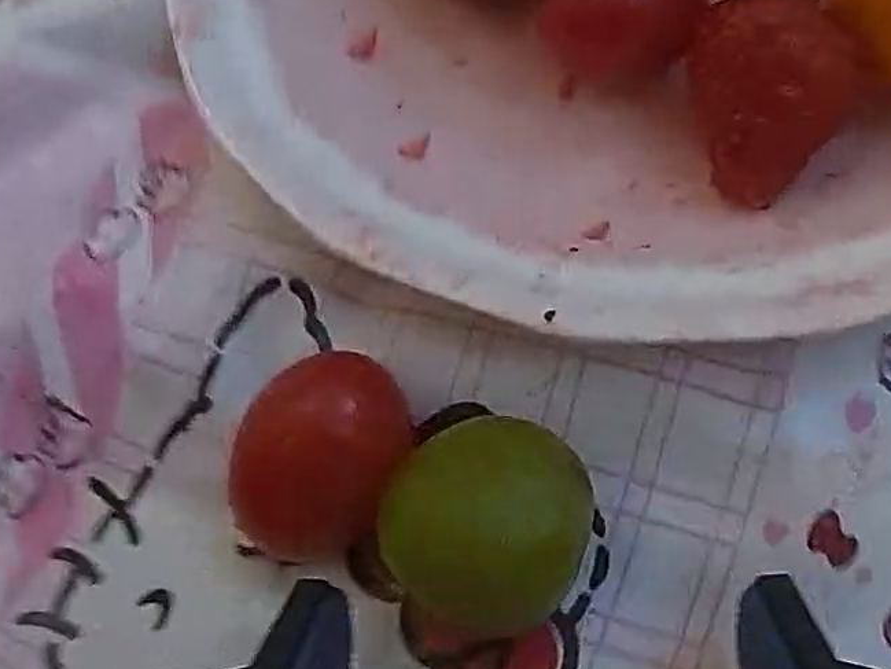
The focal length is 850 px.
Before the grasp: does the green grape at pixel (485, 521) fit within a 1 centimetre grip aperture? no
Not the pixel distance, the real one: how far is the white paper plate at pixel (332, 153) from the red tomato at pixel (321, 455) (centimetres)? 5 centimetres
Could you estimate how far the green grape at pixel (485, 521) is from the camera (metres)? 0.12 metres
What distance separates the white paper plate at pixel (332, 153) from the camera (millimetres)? 141 millimetres
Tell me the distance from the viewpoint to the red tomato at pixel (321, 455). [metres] 0.13 metres
